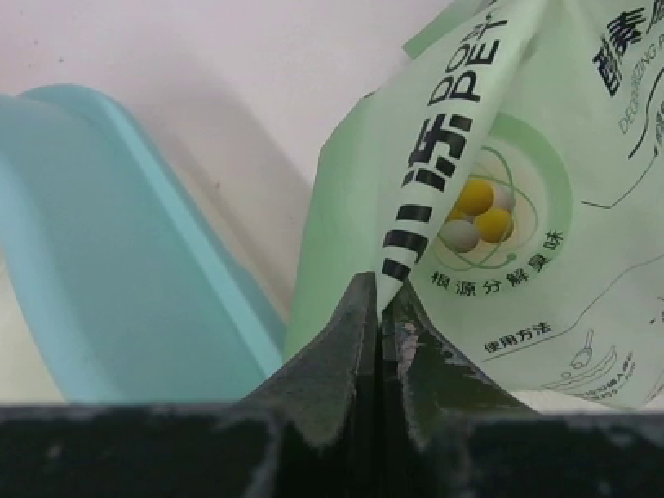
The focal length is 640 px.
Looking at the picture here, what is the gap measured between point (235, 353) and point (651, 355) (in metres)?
0.15

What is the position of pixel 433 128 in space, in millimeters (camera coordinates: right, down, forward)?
(20, -24, 125)

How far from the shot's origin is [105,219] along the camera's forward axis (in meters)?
0.27

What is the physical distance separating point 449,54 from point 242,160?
0.900 feet

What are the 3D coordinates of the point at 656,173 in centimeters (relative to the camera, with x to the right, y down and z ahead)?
(8.3, -1.9, 15.4)

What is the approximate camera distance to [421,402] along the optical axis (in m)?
0.08

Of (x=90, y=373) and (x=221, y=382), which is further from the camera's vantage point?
(x=221, y=382)

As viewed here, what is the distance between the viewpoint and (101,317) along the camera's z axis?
0.23m

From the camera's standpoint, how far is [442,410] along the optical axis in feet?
0.24

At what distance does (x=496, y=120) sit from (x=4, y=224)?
0.631 ft

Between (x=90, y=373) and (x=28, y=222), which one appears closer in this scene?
(x=90, y=373)

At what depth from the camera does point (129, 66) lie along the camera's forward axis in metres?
0.45

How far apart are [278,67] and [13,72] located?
0.24 m

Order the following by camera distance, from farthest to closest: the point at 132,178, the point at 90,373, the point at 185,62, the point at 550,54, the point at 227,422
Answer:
the point at 185,62
the point at 132,178
the point at 90,373
the point at 550,54
the point at 227,422

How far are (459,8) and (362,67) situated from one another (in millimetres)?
64

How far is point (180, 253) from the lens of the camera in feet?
0.92

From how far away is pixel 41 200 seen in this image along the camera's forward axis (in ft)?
0.83

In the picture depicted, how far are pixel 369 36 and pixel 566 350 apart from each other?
0.828ft

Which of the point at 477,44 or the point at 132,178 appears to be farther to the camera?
the point at 132,178

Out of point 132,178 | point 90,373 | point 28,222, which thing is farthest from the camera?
point 132,178

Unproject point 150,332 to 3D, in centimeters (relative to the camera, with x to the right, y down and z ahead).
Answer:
(-6.5, 3.0, 24.1)

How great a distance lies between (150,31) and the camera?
44.3cm

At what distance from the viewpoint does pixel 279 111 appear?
387 mm
